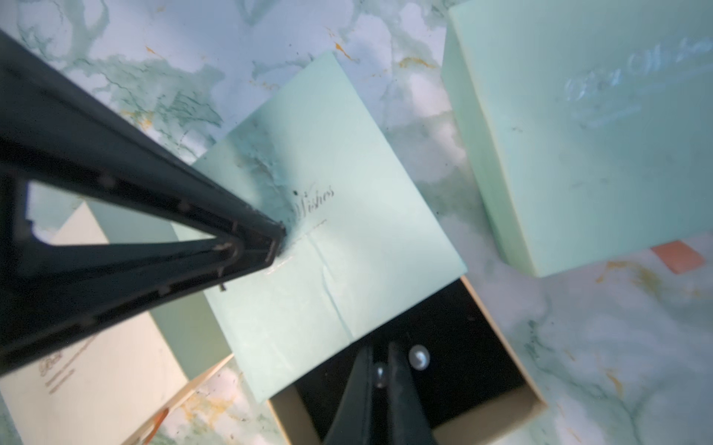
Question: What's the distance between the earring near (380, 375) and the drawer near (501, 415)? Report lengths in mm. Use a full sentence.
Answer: The earring near (380, 375) and the drawer near (501, 415) sit about 43 mm from each other.

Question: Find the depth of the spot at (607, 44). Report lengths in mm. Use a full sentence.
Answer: The distance between the lens and the spot at (607, 44) is 78 mm.

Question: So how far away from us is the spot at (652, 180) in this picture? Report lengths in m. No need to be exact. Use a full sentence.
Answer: The spot at (652, 180) is at a depth of 0.07 m.

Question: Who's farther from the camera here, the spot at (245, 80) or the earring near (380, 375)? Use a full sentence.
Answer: Comparing how far the spot at (245, 80) and the earring near (380, 375) are from the camera, the farther is the spot at (245, 80).

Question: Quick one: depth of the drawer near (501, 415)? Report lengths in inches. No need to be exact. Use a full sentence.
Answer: Along the camera's viewing axis, the drawer near (501, 415) is 3 in out.

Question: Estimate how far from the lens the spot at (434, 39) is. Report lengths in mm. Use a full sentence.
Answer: Seen from the camera, the spot at (434, 39) lies at a depth of 123 mm.

